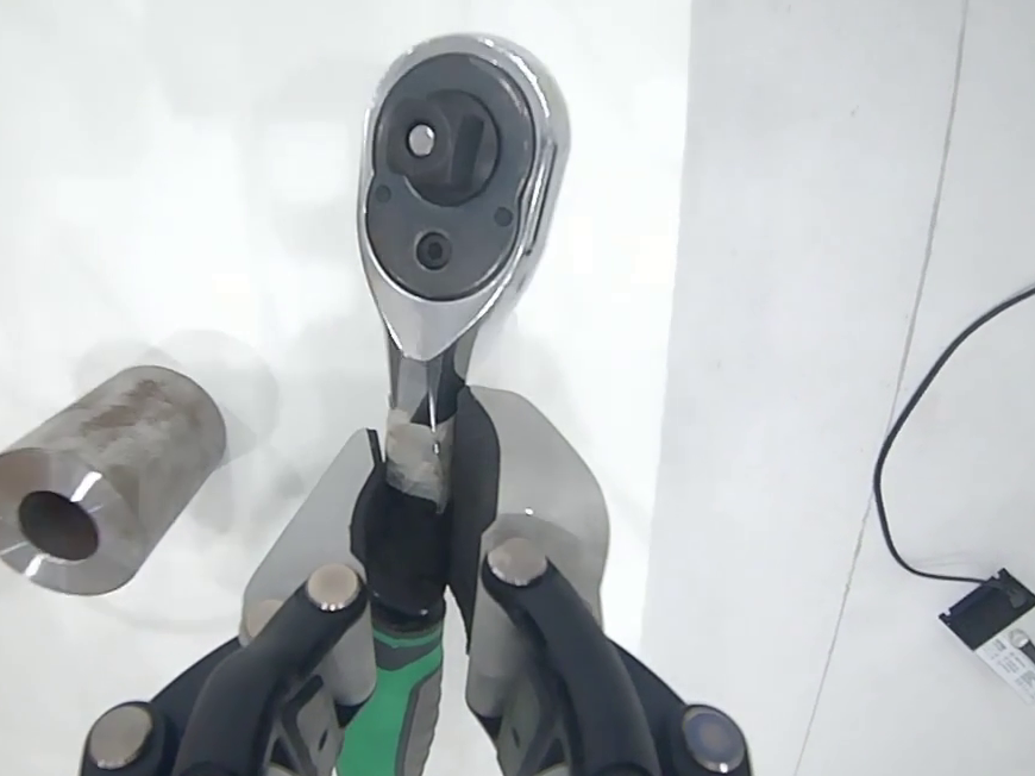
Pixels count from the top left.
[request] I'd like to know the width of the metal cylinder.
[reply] 1.4 in
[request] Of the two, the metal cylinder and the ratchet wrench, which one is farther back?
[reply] the metal cylinder
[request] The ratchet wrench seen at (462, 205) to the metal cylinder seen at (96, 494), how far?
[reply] 3.6 in
